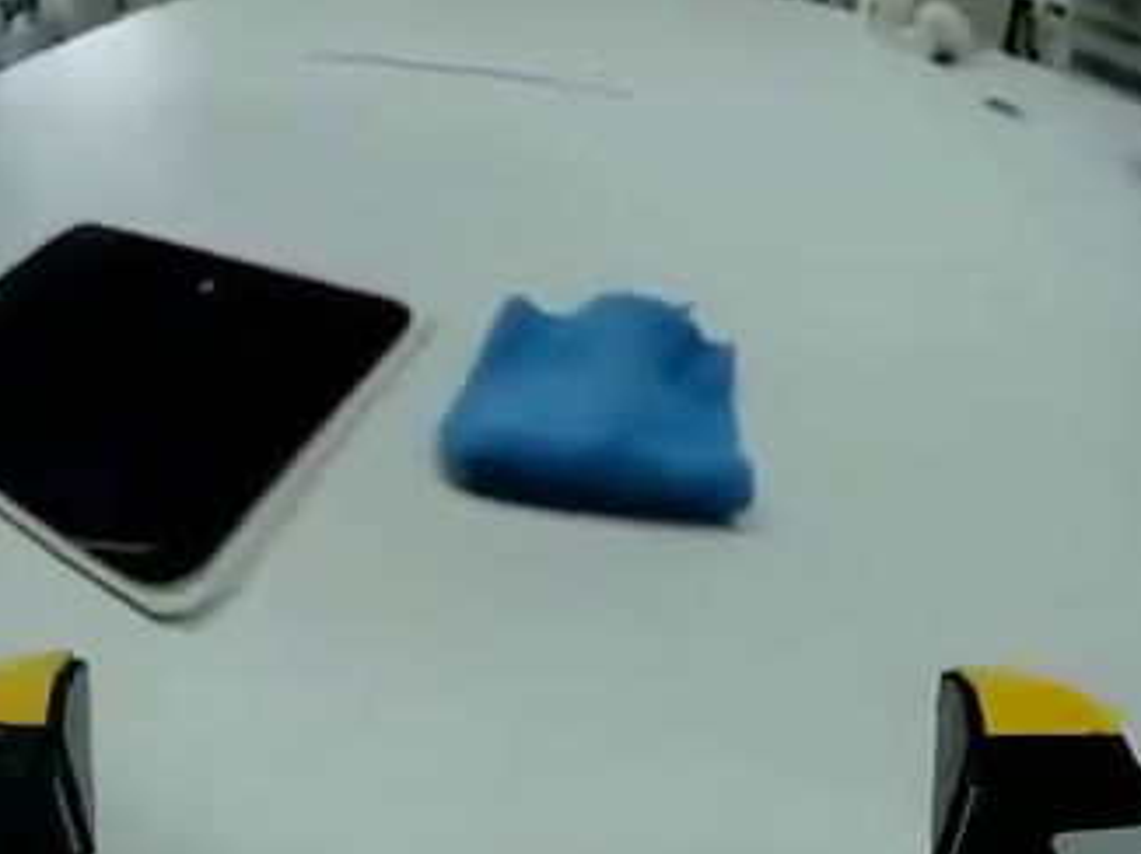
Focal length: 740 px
Operator: Tell me the distance from the viewpoint to the cloth at (603, 407). Give it in meters. A rough figure will do.
Robot: 0.23
Operator: how wide would u say the cloth at (603, 407) is
Give it in meters. A rough figure will do.
Robot: 0.09
